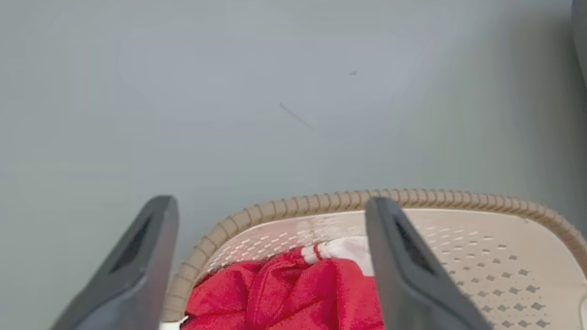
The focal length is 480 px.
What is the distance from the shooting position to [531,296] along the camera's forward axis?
32.0cm

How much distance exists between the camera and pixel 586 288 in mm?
301

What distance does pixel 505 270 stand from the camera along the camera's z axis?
321mm

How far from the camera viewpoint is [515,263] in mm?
317

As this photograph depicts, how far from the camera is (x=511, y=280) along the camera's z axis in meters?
0.323

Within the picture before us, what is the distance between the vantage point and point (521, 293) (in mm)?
324
